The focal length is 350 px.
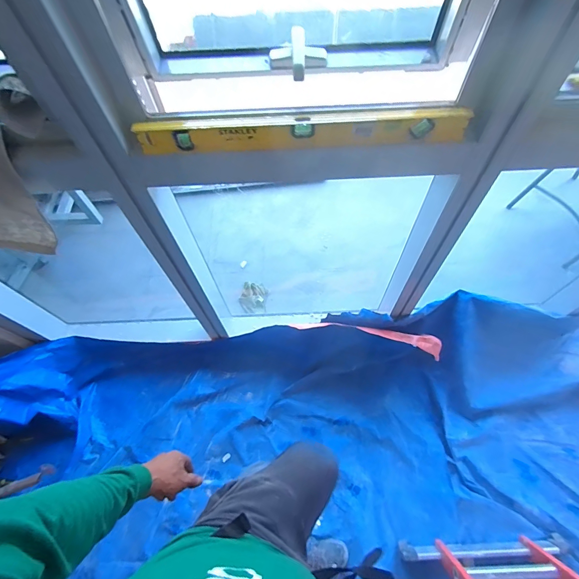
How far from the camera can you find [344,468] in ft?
4.42

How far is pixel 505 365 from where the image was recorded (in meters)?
1.40

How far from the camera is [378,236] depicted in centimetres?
174.1

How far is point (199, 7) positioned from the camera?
1.64 metres

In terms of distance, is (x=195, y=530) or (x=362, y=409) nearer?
(x=195, y=530)

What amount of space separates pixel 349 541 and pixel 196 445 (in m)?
0.67

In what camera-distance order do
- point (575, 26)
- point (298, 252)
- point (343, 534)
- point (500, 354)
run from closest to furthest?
point (575, 26)
point (343, 534)
point (500, 354)
point (298, 252)

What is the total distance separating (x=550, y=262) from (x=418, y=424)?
1177 millimetres

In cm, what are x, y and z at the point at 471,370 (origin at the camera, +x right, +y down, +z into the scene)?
(74.3, 33.2, 142.4)

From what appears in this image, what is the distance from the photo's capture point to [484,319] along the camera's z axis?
1401 millimetres

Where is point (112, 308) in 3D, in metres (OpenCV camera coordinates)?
(-0.880, 0.096, 1.799)

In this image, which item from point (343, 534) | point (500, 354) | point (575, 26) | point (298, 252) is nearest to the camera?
point (575, 26)

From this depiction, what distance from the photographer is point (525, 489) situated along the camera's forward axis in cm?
131.7

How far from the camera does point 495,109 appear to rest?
59.6 cm

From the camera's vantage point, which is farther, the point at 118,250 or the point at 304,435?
the point at 118,250

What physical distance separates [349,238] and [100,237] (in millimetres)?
1278

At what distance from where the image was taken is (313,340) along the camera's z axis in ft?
4.70

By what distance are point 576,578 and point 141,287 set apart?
204.9cm

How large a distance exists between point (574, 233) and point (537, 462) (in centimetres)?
113.9

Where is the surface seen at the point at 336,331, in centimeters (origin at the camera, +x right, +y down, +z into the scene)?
(19.1, 16.7, 141.3)

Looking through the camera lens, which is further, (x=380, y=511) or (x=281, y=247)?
(x=281, y=247)

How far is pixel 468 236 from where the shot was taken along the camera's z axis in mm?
2042

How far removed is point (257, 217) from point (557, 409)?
1.65 metres
